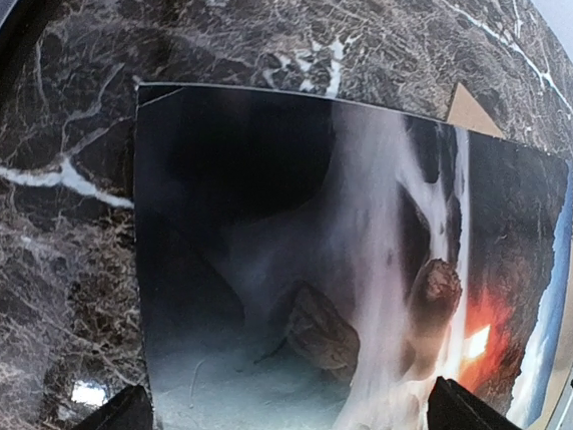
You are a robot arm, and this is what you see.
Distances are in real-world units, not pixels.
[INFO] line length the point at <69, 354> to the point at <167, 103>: 4in
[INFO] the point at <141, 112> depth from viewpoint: 5in
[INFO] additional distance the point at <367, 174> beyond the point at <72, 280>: 2in
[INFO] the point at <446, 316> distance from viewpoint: 8in
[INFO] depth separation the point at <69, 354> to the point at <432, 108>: 3in
